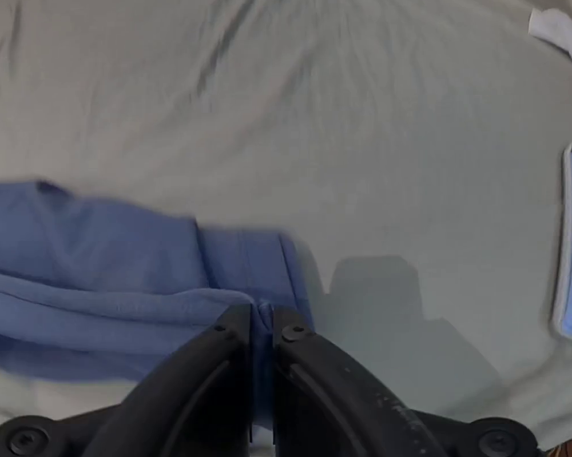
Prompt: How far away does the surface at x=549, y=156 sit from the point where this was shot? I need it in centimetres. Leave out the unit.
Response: 21

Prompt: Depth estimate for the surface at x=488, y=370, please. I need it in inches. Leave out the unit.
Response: 6

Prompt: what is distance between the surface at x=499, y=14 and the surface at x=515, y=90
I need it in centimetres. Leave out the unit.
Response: 14

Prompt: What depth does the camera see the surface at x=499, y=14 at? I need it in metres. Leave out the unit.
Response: 0.28

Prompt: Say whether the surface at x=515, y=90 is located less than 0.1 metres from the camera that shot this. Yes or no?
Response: no

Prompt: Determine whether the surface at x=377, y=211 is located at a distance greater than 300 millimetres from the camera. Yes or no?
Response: no

